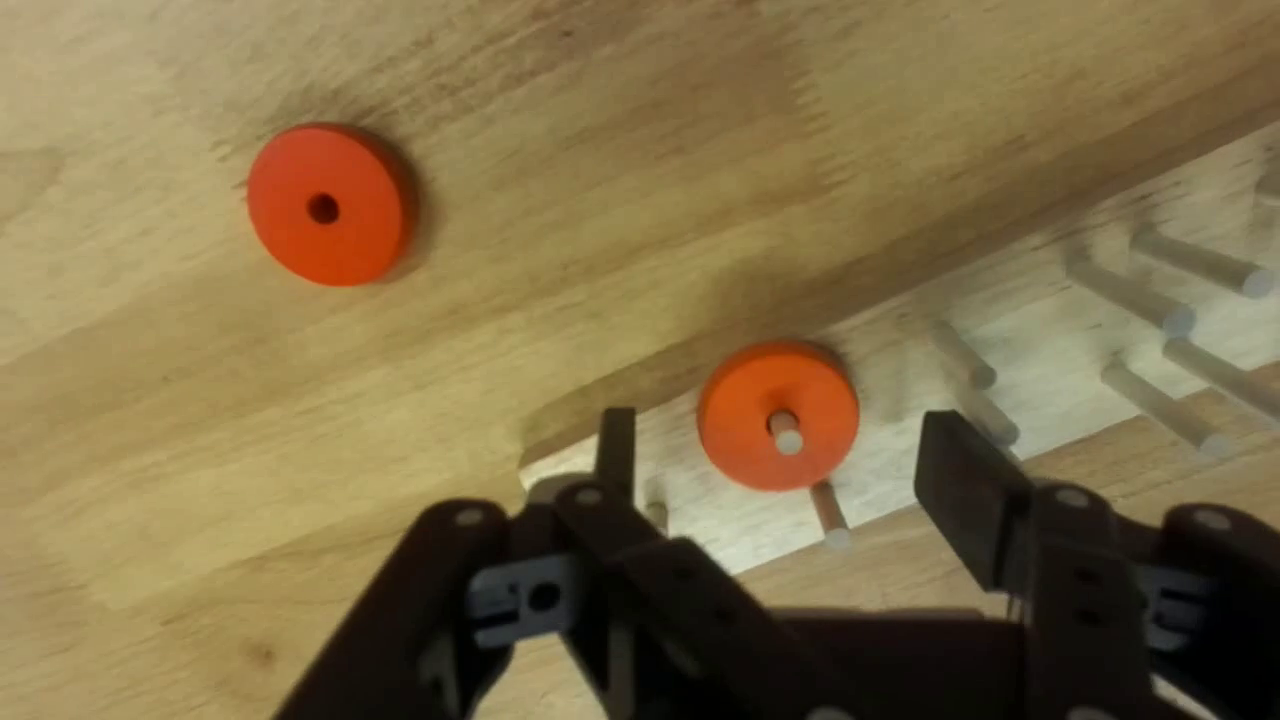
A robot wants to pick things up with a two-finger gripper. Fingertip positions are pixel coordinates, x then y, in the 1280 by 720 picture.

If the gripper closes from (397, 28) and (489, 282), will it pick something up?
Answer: No

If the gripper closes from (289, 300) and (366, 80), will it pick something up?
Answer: Yes

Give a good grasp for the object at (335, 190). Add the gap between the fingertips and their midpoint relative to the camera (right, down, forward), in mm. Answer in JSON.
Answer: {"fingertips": [[277, 79], [399, 315]], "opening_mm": 59, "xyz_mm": [-71, -38, 174]}

